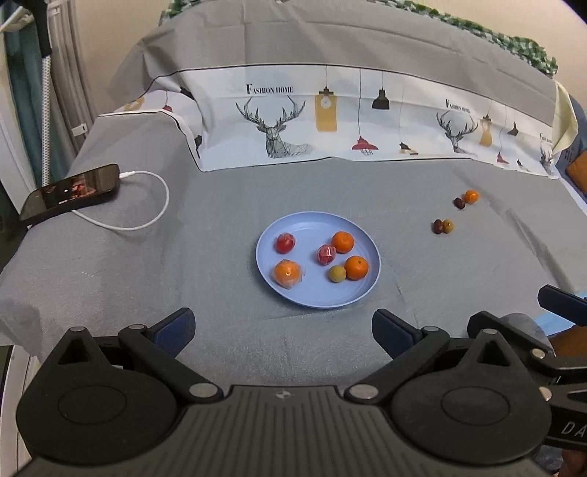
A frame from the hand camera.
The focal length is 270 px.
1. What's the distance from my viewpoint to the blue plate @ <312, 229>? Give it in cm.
About 48.4 cm.
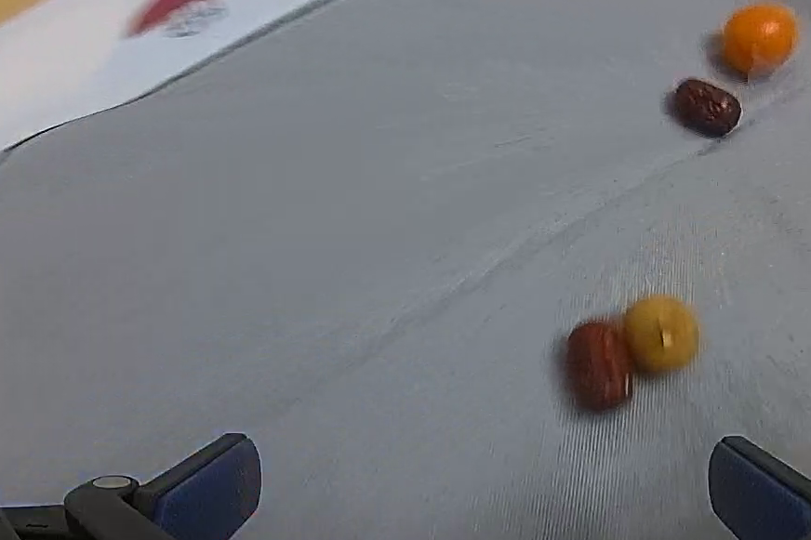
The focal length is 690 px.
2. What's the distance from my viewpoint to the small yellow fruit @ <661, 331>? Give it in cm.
About 21.7 cm.
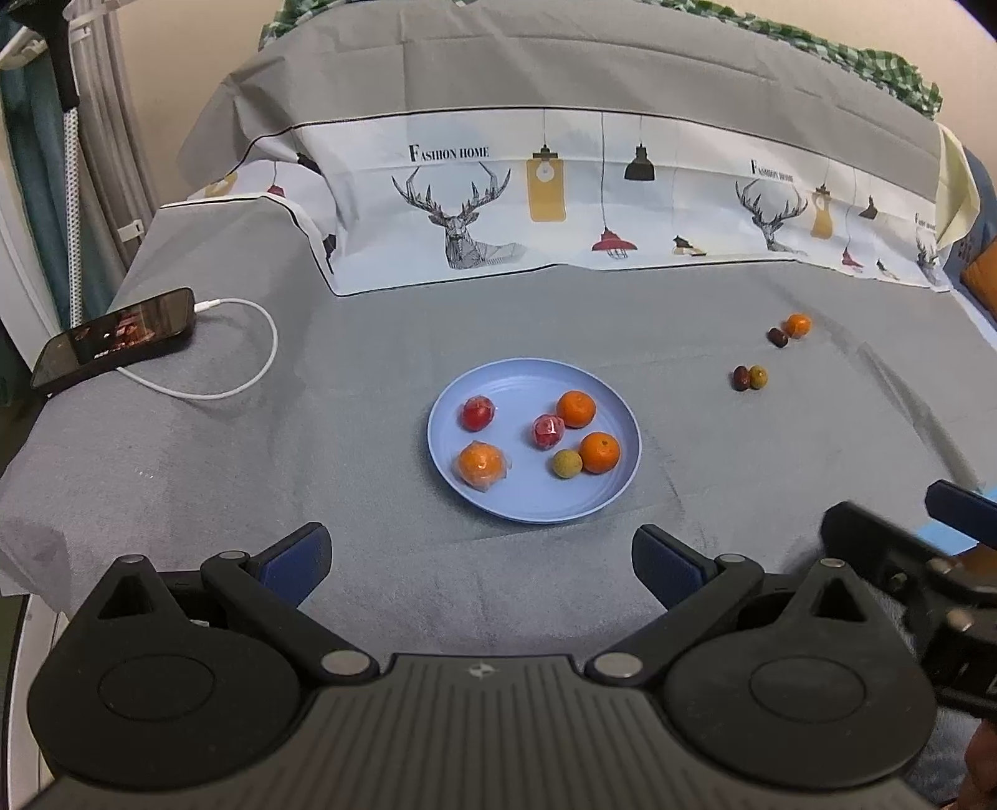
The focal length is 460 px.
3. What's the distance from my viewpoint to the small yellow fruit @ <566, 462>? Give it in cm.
About 40.6 cm.
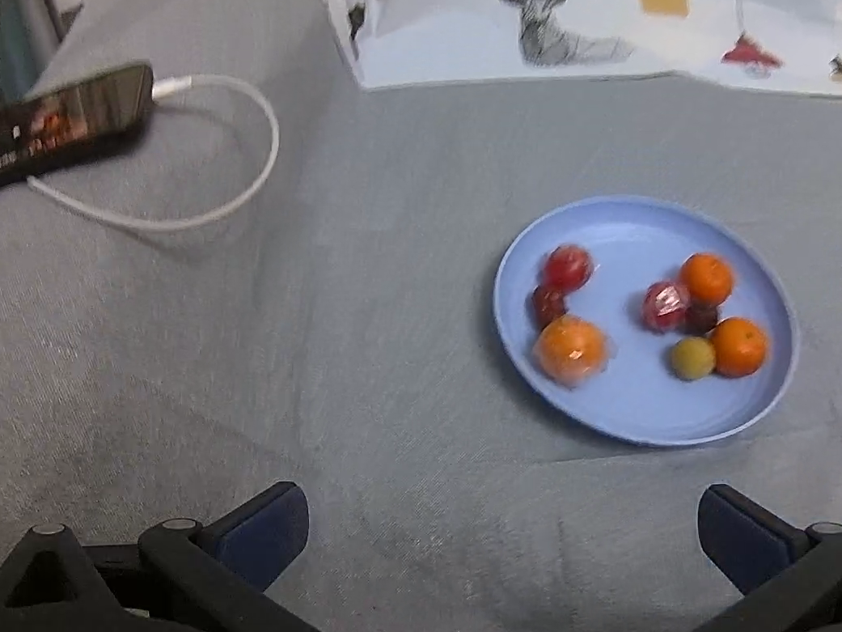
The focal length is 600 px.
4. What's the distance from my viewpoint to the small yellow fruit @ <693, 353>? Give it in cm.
About 35.7 cm.
